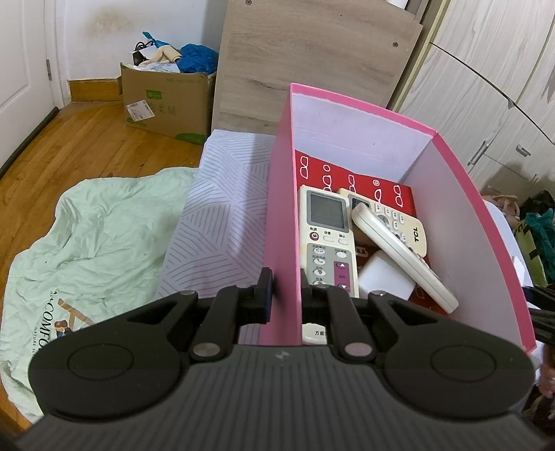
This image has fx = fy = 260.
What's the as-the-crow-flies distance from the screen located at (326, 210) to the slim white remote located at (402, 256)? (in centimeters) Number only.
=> 8.2
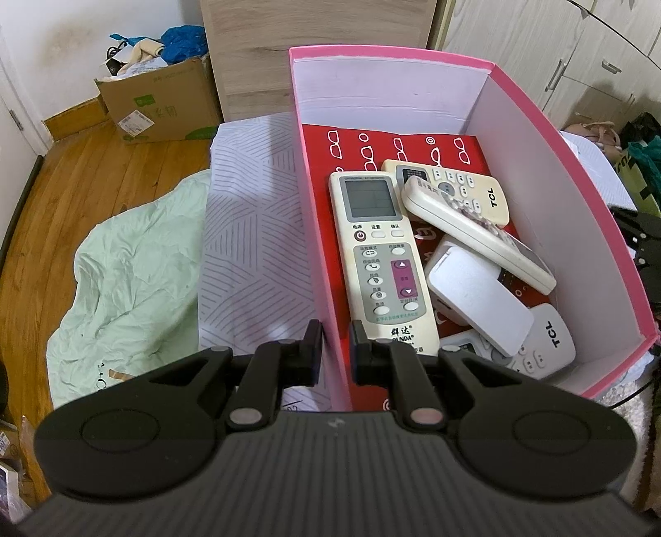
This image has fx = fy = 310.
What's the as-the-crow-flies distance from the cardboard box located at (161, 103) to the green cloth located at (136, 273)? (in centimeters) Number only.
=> 44.2
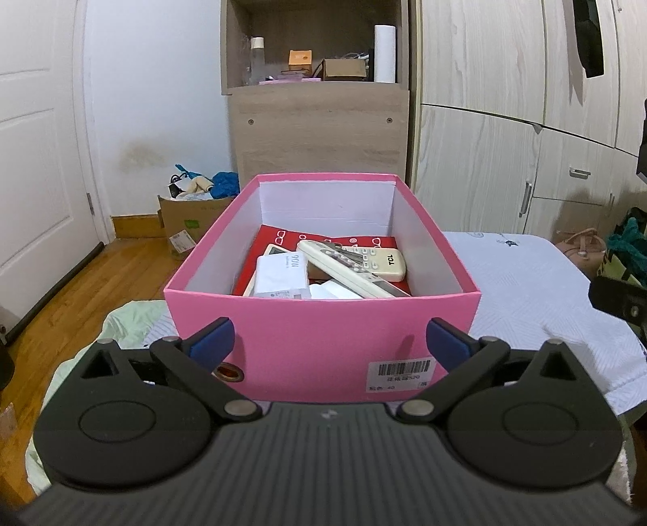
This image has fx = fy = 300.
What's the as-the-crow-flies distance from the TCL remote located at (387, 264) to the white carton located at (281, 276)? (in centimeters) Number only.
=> 15.6
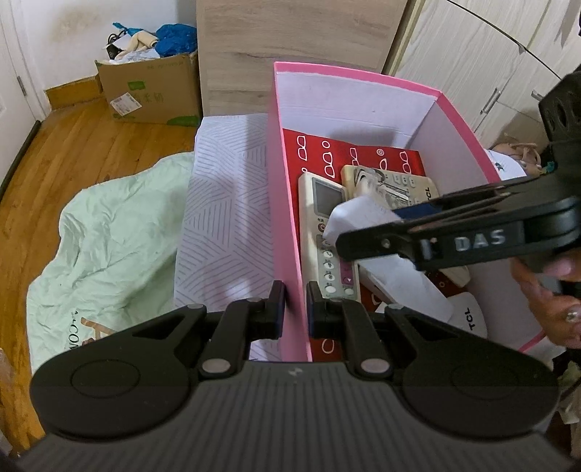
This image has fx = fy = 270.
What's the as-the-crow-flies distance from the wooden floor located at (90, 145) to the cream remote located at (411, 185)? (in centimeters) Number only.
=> 98.0
